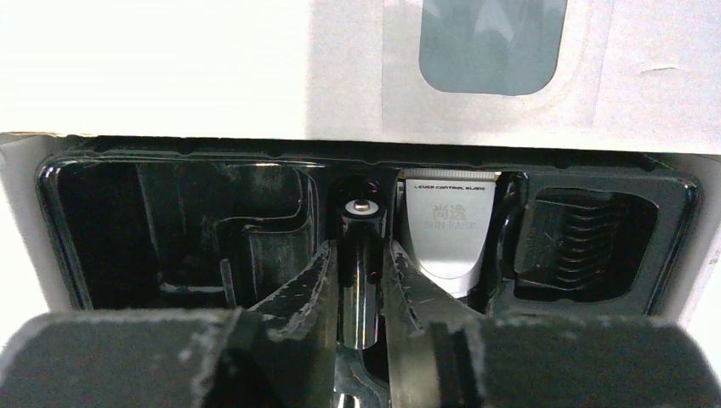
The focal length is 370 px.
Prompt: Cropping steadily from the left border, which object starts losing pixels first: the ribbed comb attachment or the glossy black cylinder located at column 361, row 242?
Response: the glossy black cylinder

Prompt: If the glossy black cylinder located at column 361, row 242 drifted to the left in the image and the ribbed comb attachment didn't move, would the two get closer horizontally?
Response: no

